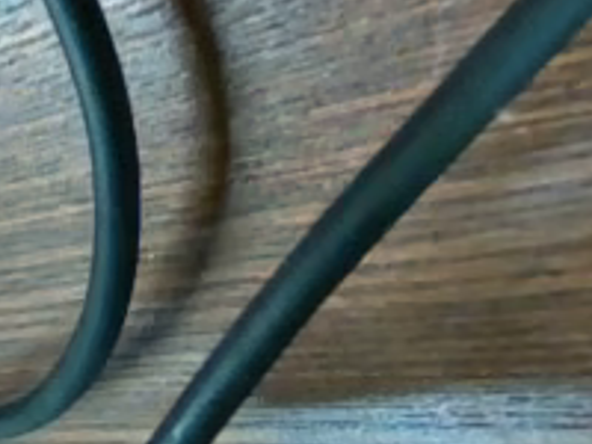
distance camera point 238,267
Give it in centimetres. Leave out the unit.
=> 9.5
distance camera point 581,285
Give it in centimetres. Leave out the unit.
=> 8.4
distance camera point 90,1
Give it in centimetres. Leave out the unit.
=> 8.1
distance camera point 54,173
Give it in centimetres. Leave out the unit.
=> 9.6
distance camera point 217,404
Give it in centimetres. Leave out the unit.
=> 8.6
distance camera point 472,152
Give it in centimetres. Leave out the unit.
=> 8.1
